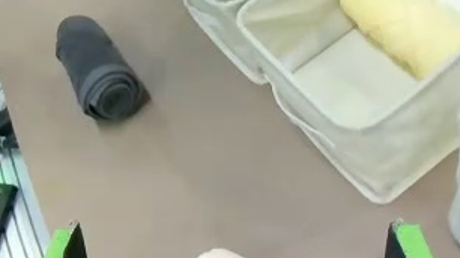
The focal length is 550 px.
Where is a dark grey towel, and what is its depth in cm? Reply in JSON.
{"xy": [111, 93], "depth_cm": 69.5}
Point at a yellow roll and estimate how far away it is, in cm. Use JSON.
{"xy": [402, 18], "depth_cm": 57.0}
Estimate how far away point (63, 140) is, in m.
0.761
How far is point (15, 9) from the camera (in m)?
1.024
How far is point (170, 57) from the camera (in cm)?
77.9
